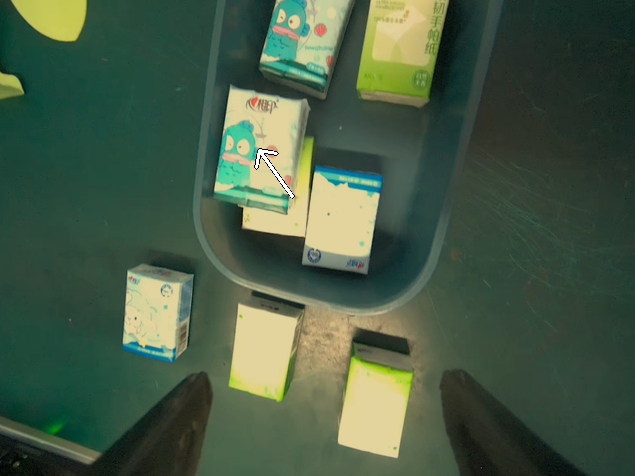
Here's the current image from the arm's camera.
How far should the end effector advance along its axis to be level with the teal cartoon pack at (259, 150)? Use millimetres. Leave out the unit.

132

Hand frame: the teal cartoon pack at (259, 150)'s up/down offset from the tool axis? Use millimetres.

up: 52

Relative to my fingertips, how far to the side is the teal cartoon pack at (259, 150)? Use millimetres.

left: 43

